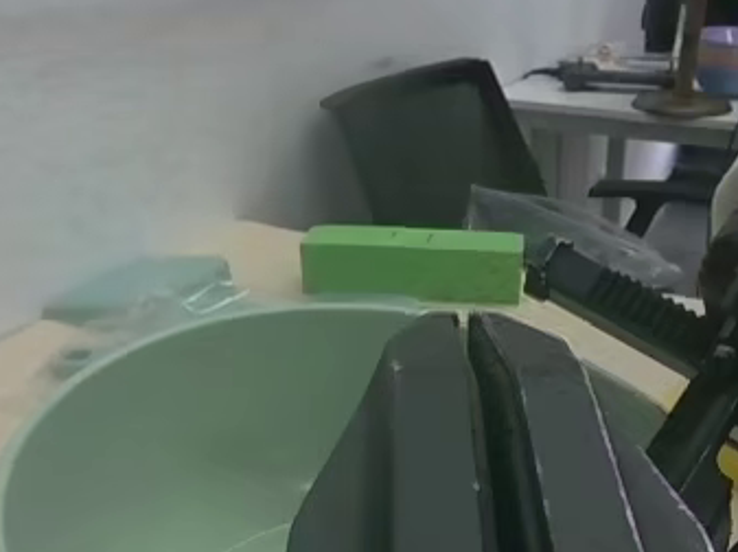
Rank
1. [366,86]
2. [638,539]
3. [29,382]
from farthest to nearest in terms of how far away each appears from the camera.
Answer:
[366,86] > [29,382] > [638,539]

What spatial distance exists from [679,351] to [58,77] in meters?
0.61

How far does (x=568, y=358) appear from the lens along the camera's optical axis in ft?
0.26

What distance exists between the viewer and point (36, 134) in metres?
0.66

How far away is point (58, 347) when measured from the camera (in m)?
0.68

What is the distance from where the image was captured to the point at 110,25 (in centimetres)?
71.7

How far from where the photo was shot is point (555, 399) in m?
0.07

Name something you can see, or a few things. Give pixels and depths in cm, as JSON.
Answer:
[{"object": "bowl", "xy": [209, 489], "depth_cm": 20.4}]

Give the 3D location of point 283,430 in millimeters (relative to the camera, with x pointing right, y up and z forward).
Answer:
(-21, -38, 211)

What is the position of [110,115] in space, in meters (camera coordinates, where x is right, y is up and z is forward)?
(-0.211, 0.132, 0.718)

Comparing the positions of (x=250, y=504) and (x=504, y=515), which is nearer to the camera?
(x=504, y=515)

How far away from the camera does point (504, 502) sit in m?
0.06

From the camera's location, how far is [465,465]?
0.06 meters

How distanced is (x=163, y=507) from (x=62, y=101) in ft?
1.80

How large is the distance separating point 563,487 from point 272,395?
0.15 m

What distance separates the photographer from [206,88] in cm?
81.0

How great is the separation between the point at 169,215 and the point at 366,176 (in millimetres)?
236

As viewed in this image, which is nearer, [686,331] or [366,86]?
[686,331]
